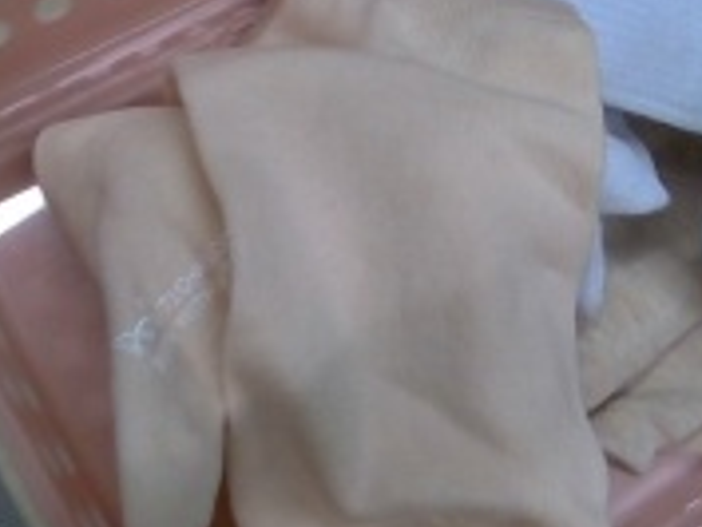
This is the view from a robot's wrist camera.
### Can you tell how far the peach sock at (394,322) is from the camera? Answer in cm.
Roughly 15.7 cm.

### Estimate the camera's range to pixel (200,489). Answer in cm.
Estimated at 15.1 cm.

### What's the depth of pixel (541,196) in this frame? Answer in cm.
About 16.6 cm from the camera.

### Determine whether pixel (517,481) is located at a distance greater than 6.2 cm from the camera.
Yes.

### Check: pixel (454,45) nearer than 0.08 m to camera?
No.

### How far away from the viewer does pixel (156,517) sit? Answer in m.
Maybe 0.147 m.

